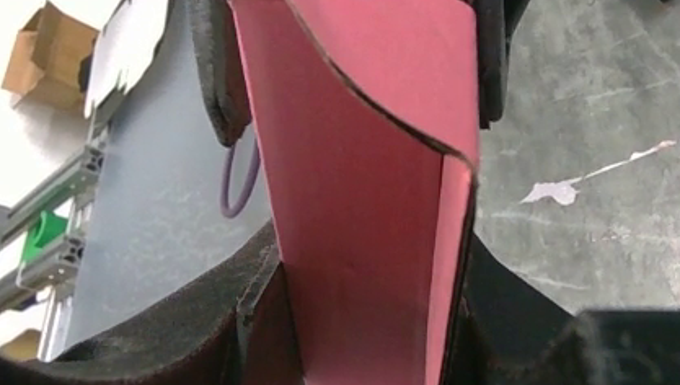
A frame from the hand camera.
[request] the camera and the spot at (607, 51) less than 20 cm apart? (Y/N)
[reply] N.
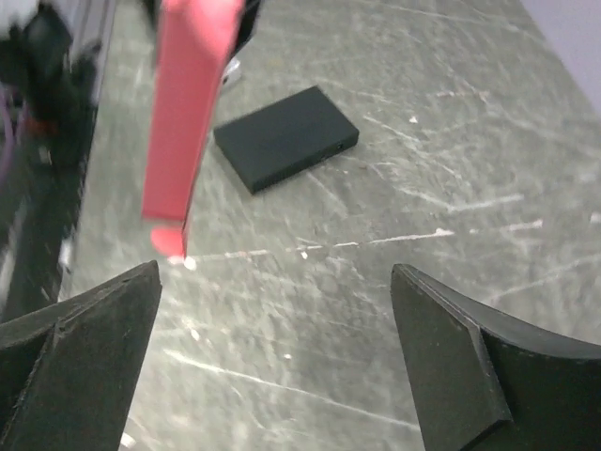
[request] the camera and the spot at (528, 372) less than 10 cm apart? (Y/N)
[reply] Y.
